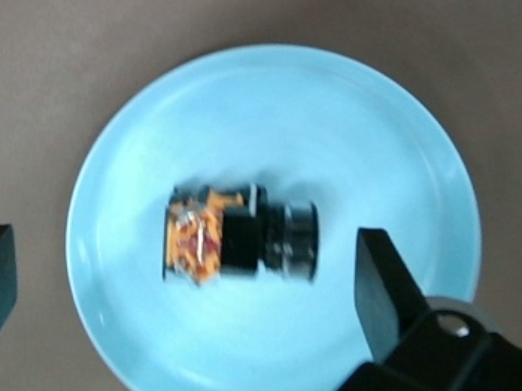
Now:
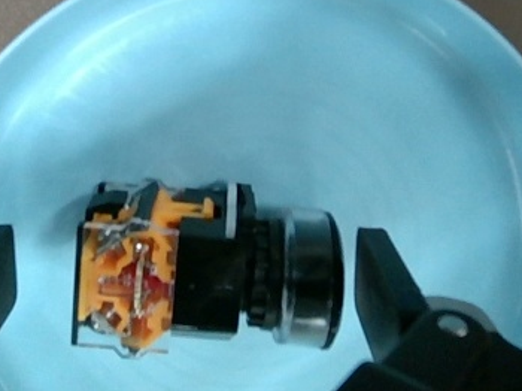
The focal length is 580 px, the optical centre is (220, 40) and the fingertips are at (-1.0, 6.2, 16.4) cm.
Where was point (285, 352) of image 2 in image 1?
[288, 286]
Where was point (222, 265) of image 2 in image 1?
[248, 232]
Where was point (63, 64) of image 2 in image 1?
[153, 115]
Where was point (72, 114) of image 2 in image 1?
[157, 145]
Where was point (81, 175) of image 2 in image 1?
[162, 181]
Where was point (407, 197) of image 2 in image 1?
[363, 187]
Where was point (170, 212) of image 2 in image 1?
[217, 202]
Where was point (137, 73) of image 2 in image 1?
[196, 119]
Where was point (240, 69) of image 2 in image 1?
[258, 115]
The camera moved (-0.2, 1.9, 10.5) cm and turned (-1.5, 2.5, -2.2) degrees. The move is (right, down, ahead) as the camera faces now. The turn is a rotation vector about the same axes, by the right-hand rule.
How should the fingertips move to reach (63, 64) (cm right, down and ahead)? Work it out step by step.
Same point in image 1: (153, 115)
Lens distortion: small
Corrected for the turn = (153, 115) rotated by (1.5, -2.5, 2.2) degrees = (125, 97)
Disparity in x = 125 - 63 = 62 px
Pixels from centre = 125 - 220 = -95 px
Depth = (focal length * move right - pixels from centre * move ahead) / disparity = (580 * (-0.2) - (-95) * 10.5) / 62 = (-116 - (-997.5)) / 62 = 881.5 / 62 = 14.2 cm
Right of the camera = (x - centre x) * depth / focal length = (63 - 220) * 14.2 / 580 = -3.8 cm
Down from the camera = (y - centre y) * depth / focal length = (64 - 40) * 14.2 / 580 = 0.6 cm
Offset = (right, down, depth) - fingertips = (-3.8, 0.6, 14.2) - (-1.0, 6.2, 16.4) = (-2.8, -5.6, -2.2) cm
Is that point where the fingertips would close? no
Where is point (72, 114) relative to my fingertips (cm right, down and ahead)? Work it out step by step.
Same point in image 1: (157, 145)
Lens distortion: small
Corrected for the turn = (157, 145) rotated by (1.5, -2.5, 2.2) degrees = (128, 127)
Disparity in x = 128 - 72 = 56 px
Pixels from centre = 128 - 220 = -92 px
Depth = (focal length * move right - pixels from centre * move ahead) / disparity = (580 * (-0.2) - (-92) * 10.5) / 56 = (-116 - (-966)) / 56 = 850 / 56 = 15.2 cm
Right of the camera = (x - centre x) * depth / focal length = (72 - 220) * 15.2 / 580 = -3.9 cm
Down from the camera = (y - centre y) * depth / focal length = (114 - 40) * 15.2 / 580 = 1.9 cm
Offset = (right, down, depth) - fingertips = (-3.9, 1.9, 15.2) - (-1.0, 6.2, 16.4) = (-2.9, -4.3, -1.2) cm
Is that point where the fingertips would close? no
